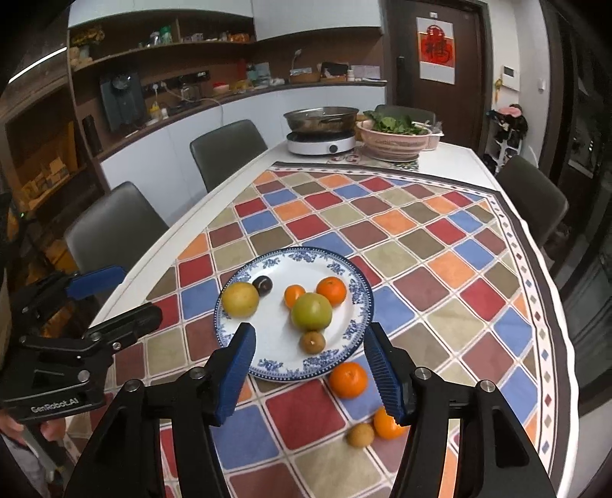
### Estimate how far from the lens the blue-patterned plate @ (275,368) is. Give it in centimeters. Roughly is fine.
25 centimeters

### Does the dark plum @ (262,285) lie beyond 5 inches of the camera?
yes

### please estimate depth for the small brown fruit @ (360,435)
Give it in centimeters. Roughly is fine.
17 centimeters

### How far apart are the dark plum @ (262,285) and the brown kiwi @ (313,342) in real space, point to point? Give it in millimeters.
116 millimeters

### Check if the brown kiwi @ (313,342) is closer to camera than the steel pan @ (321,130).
yes

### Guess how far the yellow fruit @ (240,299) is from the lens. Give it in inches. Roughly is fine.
11 inches

